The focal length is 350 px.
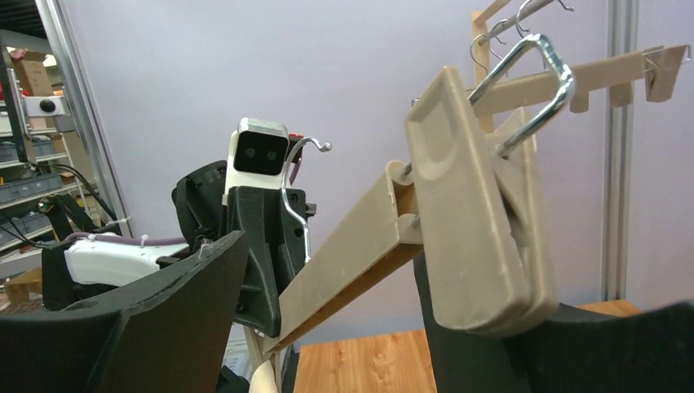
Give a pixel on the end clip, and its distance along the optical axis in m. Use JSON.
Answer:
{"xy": [466, 213], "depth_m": 0.066}

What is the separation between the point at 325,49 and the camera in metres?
0.658

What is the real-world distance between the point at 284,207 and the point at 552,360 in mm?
242

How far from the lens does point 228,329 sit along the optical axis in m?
0.125

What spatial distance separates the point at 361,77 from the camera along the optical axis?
67.1 cm

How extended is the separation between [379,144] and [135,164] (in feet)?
1.628

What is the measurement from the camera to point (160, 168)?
714mm

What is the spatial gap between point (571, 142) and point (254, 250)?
706 mm

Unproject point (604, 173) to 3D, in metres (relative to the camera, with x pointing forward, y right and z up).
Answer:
(0.715, 0.535, 0.042)

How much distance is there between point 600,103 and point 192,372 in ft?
2.733

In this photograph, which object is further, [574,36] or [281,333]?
[574,36]

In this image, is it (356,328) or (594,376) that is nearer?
(594,376)

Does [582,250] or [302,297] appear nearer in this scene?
[302,297]

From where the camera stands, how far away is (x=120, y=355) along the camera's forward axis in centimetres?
6.5

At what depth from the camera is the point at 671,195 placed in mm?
605

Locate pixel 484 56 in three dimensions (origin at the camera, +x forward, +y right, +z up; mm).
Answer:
(577, 233, 227)

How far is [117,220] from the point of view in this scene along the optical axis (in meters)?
0.724

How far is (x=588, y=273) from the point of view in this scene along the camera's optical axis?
767 millimetres
